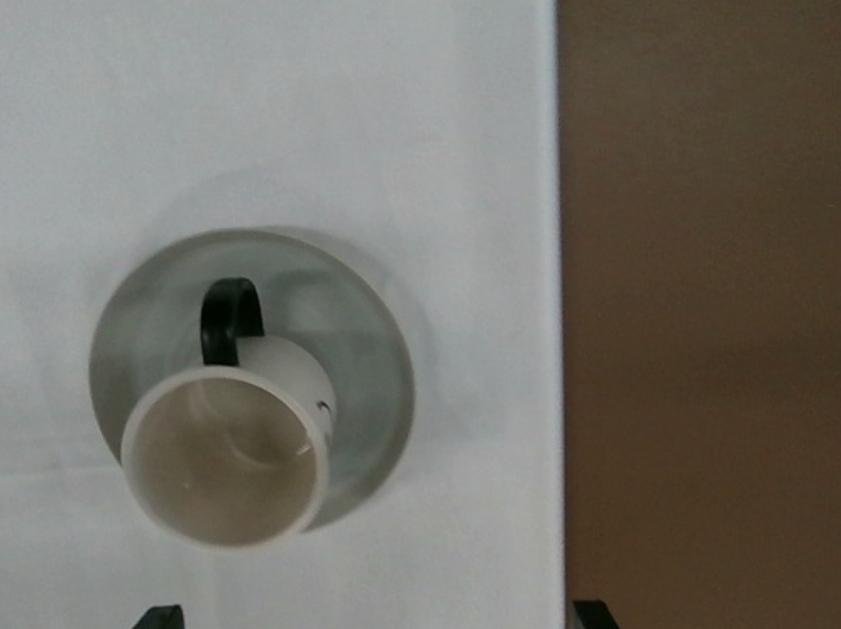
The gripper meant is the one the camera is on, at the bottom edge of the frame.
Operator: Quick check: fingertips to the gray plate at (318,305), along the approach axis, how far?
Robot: That'd be 206 mm.
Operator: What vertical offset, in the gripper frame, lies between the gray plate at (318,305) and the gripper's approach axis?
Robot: Go 75 mm up.
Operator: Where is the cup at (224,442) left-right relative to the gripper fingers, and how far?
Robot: Should be 101 mm left.
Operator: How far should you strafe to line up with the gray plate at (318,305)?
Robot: From here, 44 mm left.
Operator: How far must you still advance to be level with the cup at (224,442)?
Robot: About 213 mm, forward only.
